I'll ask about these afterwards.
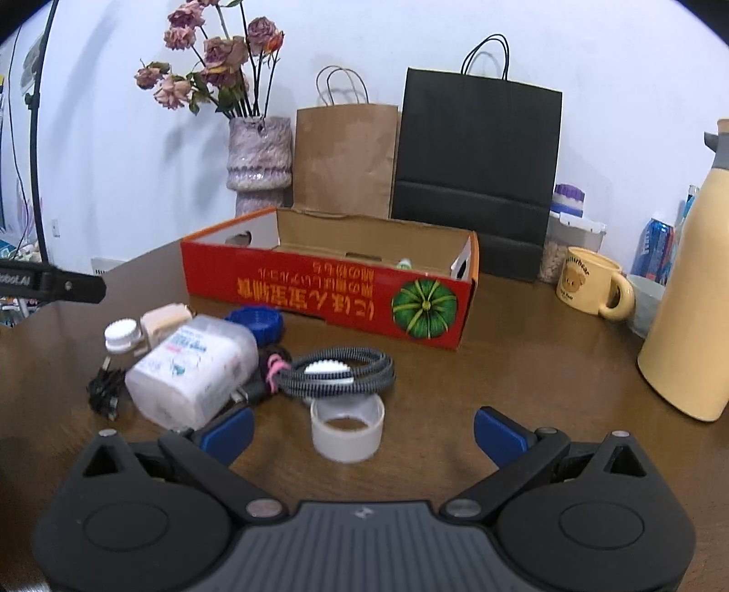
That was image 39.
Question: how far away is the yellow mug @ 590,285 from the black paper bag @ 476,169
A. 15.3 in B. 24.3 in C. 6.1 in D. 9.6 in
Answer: D

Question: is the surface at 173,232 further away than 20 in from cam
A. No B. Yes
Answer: B

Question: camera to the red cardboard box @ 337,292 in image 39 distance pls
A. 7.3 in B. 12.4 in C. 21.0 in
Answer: B

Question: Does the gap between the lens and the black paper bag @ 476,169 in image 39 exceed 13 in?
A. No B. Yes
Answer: B

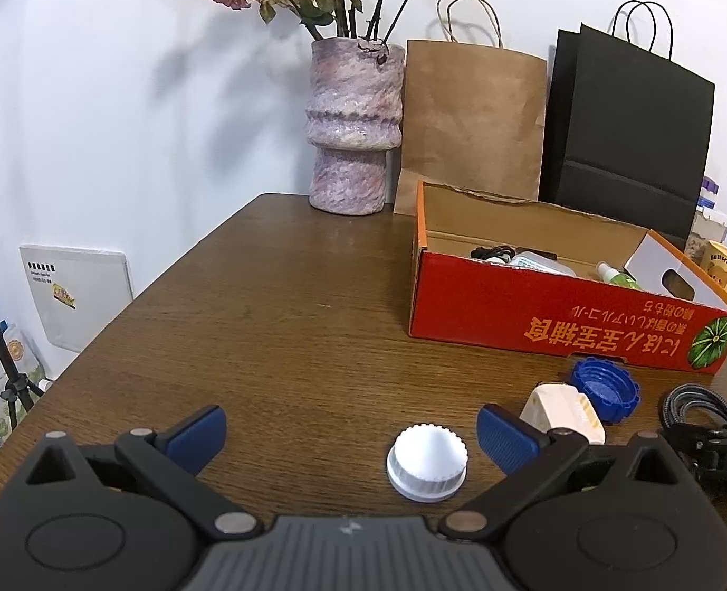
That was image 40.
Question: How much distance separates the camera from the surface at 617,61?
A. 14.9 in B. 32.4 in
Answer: A

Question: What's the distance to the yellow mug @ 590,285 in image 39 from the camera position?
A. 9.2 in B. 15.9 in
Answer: B

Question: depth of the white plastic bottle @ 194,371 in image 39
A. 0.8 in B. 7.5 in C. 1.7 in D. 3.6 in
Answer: B

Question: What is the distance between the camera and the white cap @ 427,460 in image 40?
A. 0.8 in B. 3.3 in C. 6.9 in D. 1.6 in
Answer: C

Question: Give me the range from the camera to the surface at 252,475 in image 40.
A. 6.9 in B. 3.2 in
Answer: A

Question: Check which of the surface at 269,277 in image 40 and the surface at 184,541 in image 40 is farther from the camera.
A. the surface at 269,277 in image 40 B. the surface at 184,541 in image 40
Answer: A

